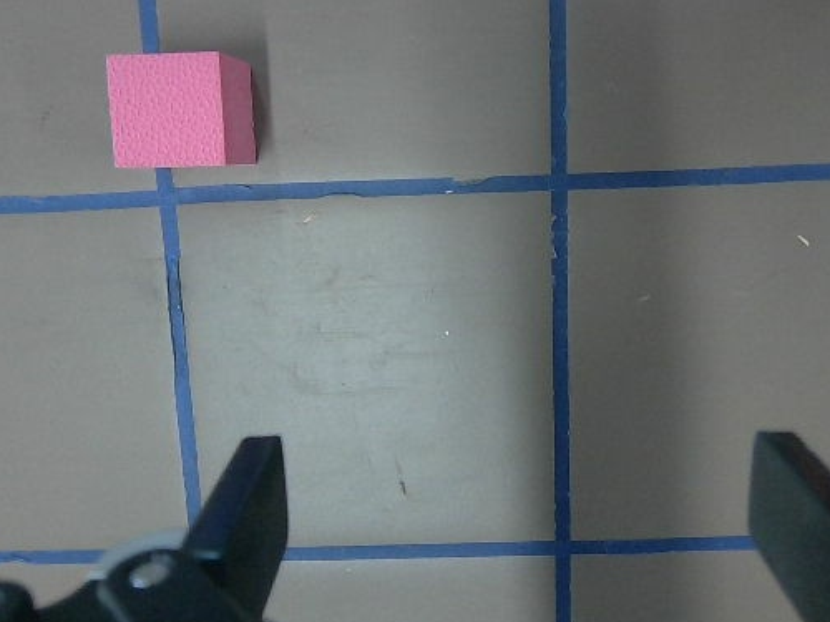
| the pinkish-red block at pixel x=180, y=105 distance along gripper axis | 27 cm |
| shift to point the jaws at the pinkish-red block at pixel x=180, y=105 | 17 cm left, 7 cm up |
